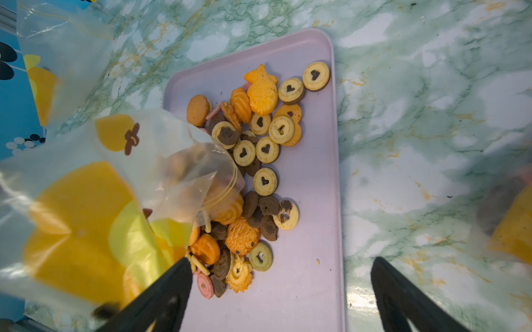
How far are the pincers' tips from the lilac tray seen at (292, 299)?
Options: 13.4 centimeters | 24.5 centimeters
13.4 centimeters
